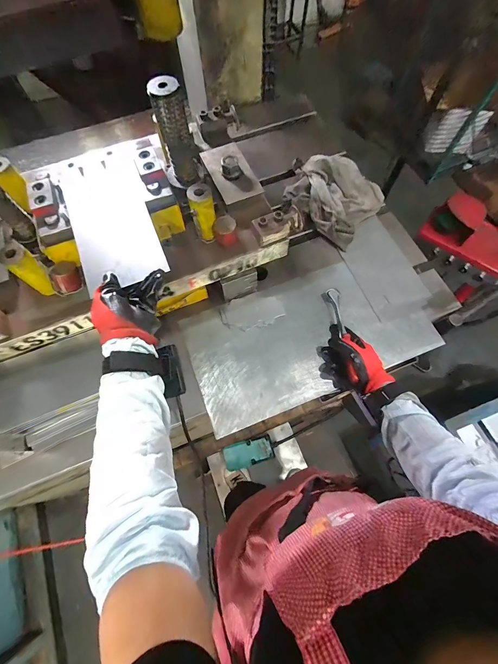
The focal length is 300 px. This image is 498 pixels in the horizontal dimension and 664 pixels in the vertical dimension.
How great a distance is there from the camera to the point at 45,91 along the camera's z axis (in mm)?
1734

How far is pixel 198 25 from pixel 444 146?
183.3 centimetres

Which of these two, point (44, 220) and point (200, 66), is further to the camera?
point (200, 66)

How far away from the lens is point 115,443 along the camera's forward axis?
31.3 centimetres

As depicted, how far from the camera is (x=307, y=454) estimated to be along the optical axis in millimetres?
1320

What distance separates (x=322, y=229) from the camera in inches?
27.82

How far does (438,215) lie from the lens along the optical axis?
3.305 feet

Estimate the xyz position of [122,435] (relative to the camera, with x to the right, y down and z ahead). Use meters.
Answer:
(-0.132, 0.109, 0.316)

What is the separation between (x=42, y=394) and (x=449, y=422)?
1167 millimetres

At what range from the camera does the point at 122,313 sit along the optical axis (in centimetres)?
38.5

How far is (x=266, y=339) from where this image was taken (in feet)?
2.056

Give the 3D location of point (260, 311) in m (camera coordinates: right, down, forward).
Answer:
(0.025, -0.043, 0.640)

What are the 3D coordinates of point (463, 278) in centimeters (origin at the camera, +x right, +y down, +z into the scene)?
(78.7, -19.6, 110.8)

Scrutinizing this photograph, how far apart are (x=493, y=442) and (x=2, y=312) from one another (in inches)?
62.90

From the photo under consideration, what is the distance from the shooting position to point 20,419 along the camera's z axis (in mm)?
508

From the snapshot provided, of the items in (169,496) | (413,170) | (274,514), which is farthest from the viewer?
(413,170)

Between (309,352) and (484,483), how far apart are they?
33.7 centimetres

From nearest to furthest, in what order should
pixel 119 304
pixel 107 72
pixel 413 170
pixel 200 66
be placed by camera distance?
pixel 119 304 → pixel 200 66 → pixel 107 72 → pixel 413 170

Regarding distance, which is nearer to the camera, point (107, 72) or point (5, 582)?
point (5, 582)

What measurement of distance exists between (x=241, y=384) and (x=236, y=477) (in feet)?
2.543

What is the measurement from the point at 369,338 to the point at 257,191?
37.7 cm

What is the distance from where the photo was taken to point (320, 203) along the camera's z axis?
28.43 inches

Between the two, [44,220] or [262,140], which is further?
[262,140]
